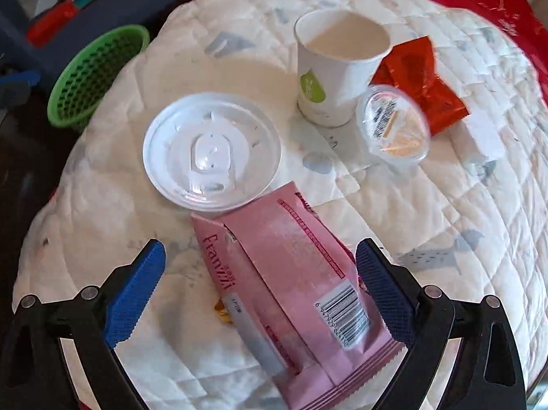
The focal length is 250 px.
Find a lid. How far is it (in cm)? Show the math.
Pixel: (211, 149)
Edge pixels: (142, 147), (280, 157)
Size in pixels = √((280 - 142)² + (157 - 147)²) = 138 px
True size ≈ 9.7 cm
Distance from the camera = focal length · true size / size in pixels = 250 · 9.7 / 138 = 17.6 cm
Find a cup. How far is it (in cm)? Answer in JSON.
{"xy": [343, 46], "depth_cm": 16.1}
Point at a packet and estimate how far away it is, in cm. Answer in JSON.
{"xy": [296, 301], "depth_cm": 9.6}
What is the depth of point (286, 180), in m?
0.180
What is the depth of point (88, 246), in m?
0.149
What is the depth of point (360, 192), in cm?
17.7
